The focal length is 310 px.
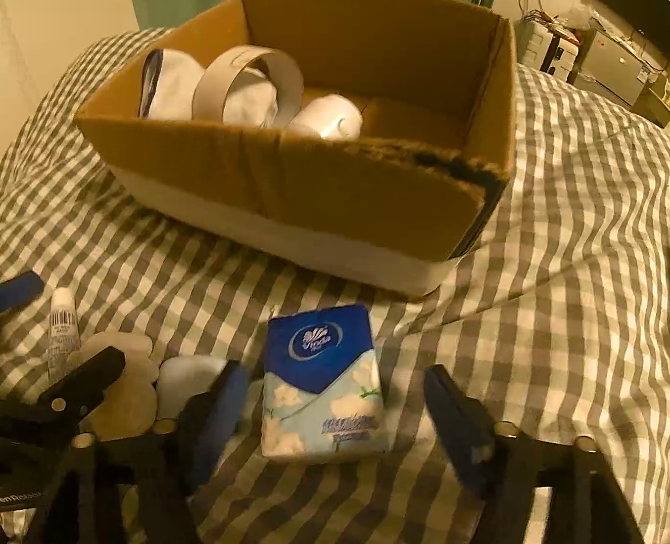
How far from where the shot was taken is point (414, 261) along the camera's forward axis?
0.121 meters

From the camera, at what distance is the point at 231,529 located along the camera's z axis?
0.092m

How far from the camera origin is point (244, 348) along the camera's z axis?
0.527 ft

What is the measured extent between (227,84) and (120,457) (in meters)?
0.181

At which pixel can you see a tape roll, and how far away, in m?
(248, 81), 0.162 m

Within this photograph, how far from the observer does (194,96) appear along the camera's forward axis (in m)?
0.154

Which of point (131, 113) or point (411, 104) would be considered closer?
point (131, 113)

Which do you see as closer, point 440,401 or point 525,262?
point 440,401

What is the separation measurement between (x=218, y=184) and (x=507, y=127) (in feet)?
0.368

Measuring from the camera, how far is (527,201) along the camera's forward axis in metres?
0.191

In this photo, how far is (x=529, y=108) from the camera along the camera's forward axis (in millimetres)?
223

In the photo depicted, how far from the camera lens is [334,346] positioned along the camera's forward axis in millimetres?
140

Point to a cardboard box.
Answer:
(287, 187)

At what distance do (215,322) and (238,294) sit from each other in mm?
22

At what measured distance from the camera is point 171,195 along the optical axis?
0.483ft

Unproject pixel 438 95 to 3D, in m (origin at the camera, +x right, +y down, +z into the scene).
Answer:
(0.088, -0.154, 0.221)

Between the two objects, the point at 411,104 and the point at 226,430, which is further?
the point at 411,104

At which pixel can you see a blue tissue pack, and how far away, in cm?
[324, 385], 12.7 cm

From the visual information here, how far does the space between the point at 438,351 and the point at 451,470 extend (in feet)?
0.199

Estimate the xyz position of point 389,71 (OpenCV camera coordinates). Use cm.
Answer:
(4.6, -17.4, 21.9)
